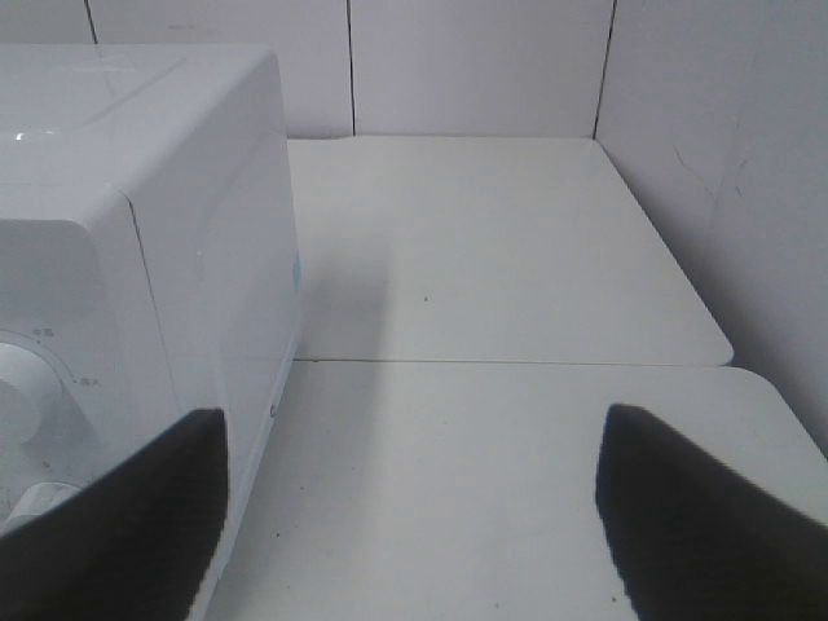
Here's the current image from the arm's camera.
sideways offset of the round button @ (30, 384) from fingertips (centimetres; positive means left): 14
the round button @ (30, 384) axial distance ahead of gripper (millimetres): 113
